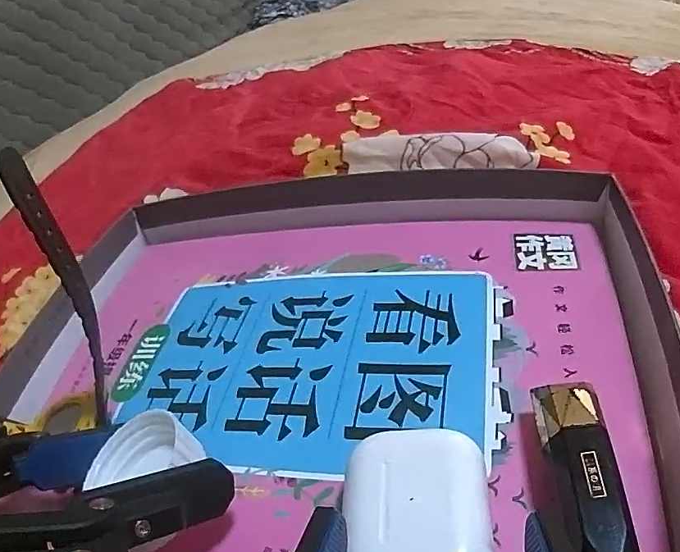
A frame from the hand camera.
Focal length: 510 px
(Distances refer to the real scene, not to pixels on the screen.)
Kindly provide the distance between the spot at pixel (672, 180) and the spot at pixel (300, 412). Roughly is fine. 28 centimeters.
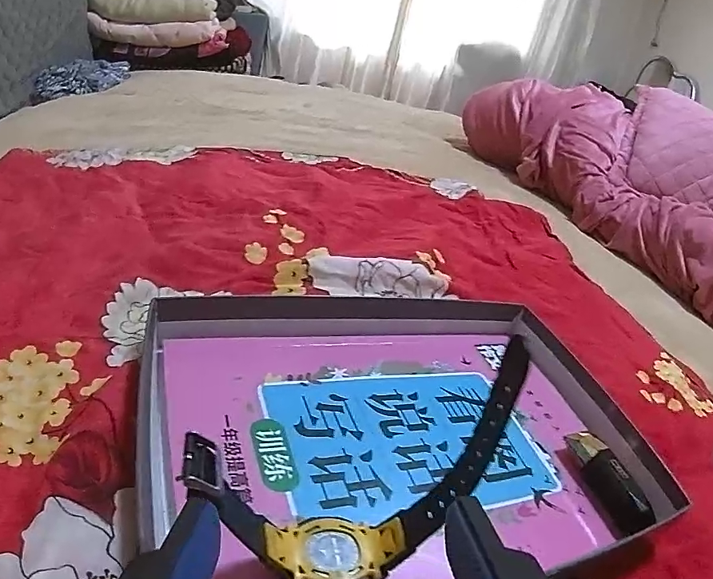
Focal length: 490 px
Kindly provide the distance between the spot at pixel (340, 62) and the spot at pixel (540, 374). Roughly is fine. 268 centimeters.
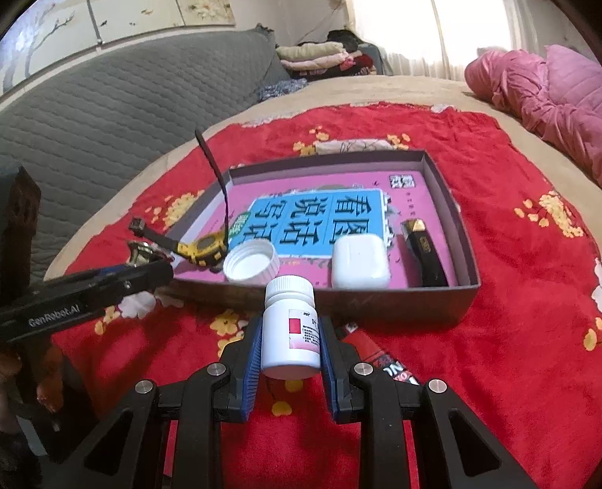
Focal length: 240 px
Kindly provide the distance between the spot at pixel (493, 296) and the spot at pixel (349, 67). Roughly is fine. 195 centimeters.
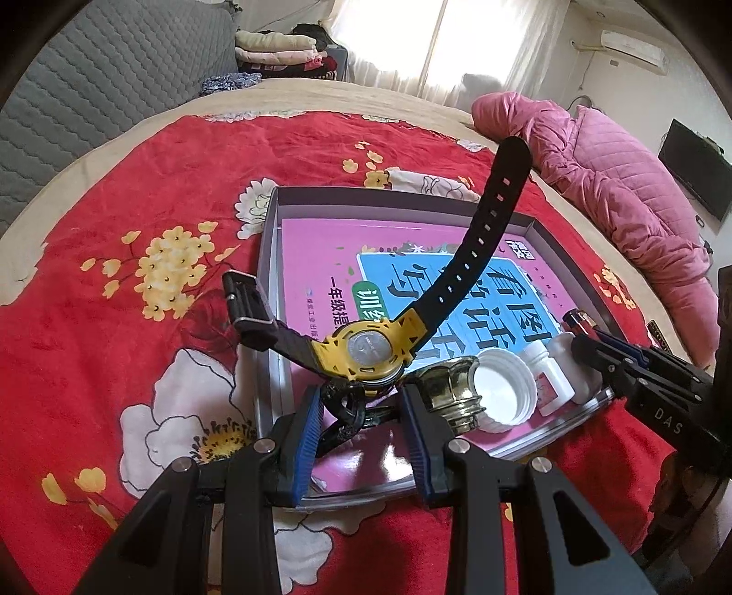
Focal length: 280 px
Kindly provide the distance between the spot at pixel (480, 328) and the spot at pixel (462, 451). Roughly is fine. 13 centimeters.
